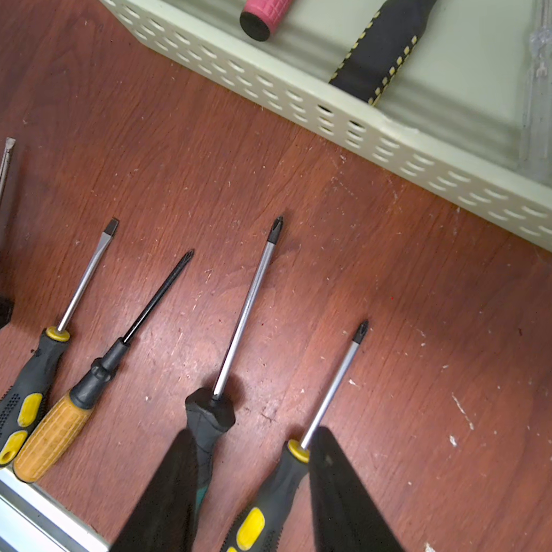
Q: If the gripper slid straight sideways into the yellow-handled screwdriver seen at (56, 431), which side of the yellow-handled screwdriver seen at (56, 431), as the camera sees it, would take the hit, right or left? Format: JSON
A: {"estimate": "right"}
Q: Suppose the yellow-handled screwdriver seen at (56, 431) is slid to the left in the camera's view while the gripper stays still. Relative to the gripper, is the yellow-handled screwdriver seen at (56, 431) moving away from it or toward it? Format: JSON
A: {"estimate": "away from it"}
